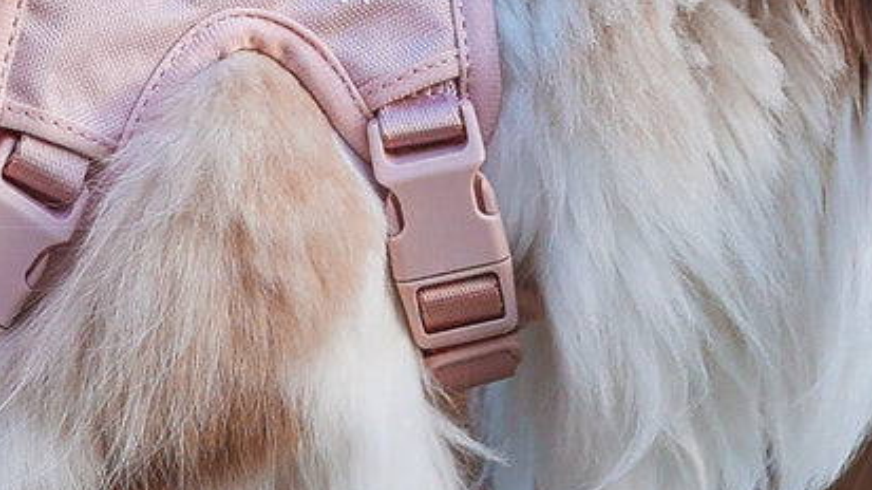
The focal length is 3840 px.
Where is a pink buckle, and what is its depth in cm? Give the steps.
Pixel: (448, 248)
Endpoints: (400, 112), (482, 383)
Size in the image = √((482 - 400)² + (383 - 112)²) = 283 px
Real size ≈ 5.1 cm
Distance = focal length · real size / size in the image = 3840 · 5.1 / 283 = 69.2 cm
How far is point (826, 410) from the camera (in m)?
0.731
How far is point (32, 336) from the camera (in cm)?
67.5
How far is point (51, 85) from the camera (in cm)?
67.7
